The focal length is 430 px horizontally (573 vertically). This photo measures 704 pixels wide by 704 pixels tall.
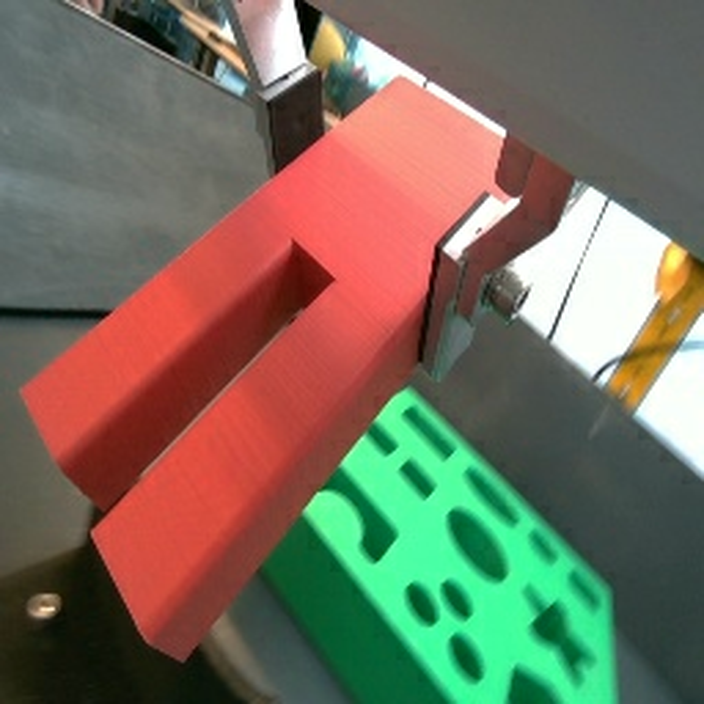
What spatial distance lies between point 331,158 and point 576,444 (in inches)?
17.39

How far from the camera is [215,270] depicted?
127 mm

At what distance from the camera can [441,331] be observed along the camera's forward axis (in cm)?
12.5

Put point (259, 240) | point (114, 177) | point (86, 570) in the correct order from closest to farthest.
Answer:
1. point (259, 240)
2. point (86, 570)
3. point (114, 177)

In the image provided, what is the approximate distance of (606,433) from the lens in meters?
0.465

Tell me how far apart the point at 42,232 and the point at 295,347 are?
0.316 m

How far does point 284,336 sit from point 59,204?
12.69 inches

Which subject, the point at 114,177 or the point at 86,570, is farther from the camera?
the point at 114,177

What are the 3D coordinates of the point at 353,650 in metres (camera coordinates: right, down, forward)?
(0.005, 0.129, 0.245)

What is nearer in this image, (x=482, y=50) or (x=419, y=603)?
(x=482, y=50)

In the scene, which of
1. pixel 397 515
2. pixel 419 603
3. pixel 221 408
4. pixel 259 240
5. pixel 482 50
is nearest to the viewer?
pixel 482 50

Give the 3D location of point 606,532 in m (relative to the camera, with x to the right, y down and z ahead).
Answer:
(0.281, 0.145, 0.454)

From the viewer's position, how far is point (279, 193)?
0.140m

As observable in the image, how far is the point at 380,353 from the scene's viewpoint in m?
0.113

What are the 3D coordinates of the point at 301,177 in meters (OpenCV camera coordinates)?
(-0.014, -0.044, 0.143)

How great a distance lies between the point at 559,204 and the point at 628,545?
466 mm

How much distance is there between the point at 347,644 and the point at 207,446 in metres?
0.183

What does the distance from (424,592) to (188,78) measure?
17.65 inches

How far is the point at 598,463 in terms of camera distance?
0.465 meters

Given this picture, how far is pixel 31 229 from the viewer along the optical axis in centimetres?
32.3

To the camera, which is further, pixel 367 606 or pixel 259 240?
pixel 367 606

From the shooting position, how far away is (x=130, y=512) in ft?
0.326

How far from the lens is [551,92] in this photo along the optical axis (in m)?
0.067
